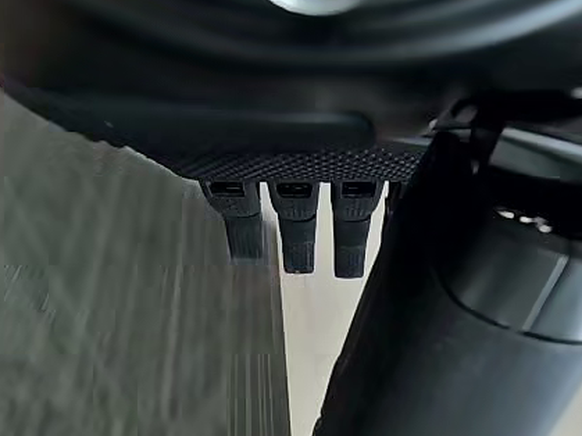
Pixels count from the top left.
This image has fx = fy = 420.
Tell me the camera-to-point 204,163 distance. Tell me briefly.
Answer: Approximately 3.7 in.
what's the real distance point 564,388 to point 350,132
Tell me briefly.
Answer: Roughly 2.0 in.
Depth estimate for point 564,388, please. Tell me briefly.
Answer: That's 2.3 in.
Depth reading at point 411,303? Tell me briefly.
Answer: 2.5 in from the camera.
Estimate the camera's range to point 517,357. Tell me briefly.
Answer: Roughly 2.2 in.
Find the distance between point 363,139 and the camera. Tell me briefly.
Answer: The depth is 2.5 in.
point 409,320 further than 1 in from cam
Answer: yes
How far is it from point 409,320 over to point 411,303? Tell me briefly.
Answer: 0.1 in or so.
